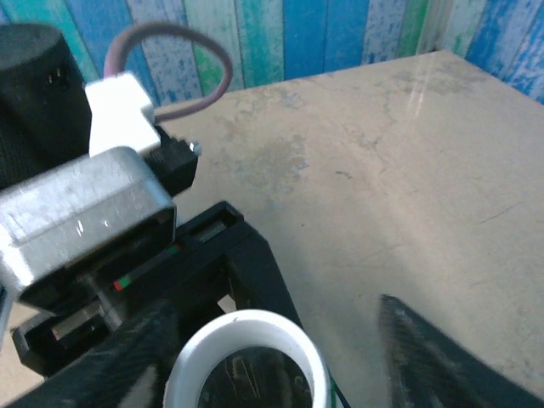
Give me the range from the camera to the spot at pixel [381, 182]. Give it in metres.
~0.395 metres.

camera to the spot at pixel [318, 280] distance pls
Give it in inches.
~12.3 inches.

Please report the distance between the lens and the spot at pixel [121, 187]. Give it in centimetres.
~8.3 centimetres.

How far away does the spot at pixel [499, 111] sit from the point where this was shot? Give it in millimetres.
~480 millimetres.

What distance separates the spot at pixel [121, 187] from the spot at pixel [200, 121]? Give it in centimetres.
~45.0 centimetres.

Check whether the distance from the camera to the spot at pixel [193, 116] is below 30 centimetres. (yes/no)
No.

